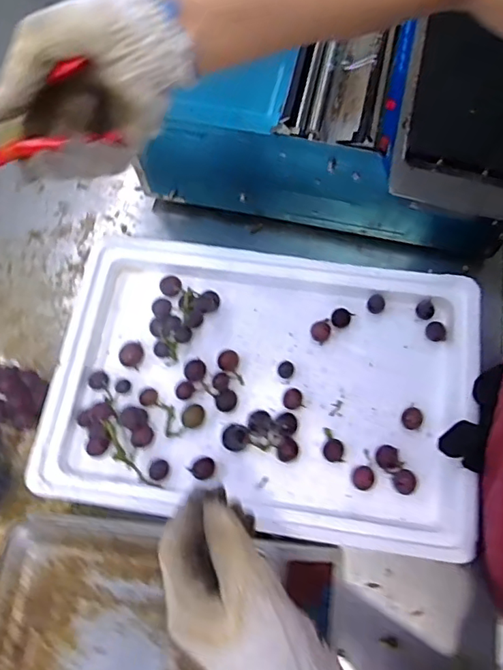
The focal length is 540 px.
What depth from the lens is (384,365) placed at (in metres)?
0.608

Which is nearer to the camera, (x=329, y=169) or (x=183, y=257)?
(x=329, y=169)

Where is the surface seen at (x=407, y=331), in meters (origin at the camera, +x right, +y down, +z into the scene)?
(0.180, -0.004, 0.619)

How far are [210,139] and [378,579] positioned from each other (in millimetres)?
490

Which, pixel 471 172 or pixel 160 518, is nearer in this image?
pixel 160 518

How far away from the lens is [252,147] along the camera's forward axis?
22.08 inches

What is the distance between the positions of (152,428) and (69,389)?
100 millimetres

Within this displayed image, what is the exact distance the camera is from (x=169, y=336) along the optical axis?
60.8 centimetres

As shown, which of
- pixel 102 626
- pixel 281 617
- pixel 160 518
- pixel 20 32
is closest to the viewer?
pixel 281 617

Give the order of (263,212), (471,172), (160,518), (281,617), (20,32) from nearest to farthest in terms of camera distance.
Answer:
(281,617), (20,32), (160,518), (471,172), (263,212)

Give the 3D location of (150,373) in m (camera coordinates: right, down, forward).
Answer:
(-0.116, 0.044, 0.616)

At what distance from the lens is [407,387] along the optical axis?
23.56 inches

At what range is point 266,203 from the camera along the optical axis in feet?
2.160

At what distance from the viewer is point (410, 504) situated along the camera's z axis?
54.6 centimetres

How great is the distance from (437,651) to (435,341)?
0.317 metres

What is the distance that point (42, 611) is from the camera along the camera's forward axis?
0.455m

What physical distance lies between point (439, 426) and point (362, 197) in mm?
264

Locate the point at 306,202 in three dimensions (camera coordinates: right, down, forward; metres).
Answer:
(0.065, -0.156, 0.635)

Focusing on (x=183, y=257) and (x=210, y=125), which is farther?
(x=183, y=257)

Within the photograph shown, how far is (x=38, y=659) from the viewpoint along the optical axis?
44.5 cm

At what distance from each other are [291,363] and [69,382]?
24.7 cm

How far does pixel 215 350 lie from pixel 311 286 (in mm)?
136

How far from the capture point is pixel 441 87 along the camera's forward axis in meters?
0.629
